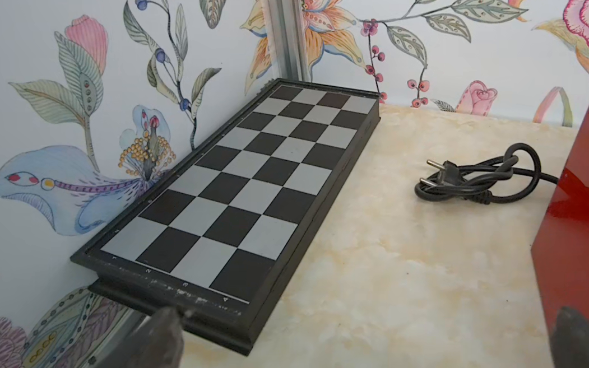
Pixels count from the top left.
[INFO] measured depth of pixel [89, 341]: 39.2 cm
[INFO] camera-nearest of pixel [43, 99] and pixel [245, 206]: pixel [43, 99]
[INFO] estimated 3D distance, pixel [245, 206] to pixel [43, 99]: 16.8 cm
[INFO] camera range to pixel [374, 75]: 54.6 cm
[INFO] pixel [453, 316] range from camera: 29.2 cm
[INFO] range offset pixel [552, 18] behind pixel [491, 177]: 7.7 cm
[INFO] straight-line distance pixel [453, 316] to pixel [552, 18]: 35.1 cm
